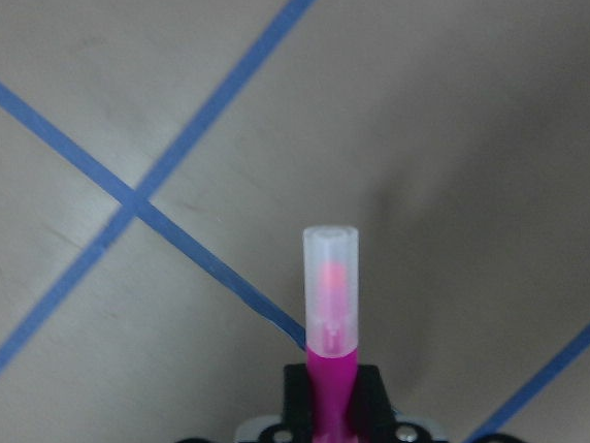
- Give me the range from the camera to pixel x=392, y=217.
- 0.256 metres.
- distance camera pixel x=117, y=59
- 0.243 metres.
- Which is nearer to us in this shot, the pen at x=330, y=314 or pixel x=167, y=325?
- The pen at x=330, y=314.
- What's the z-distance of pixel x=305, y=10 from the camera?
- 0.238 metres.
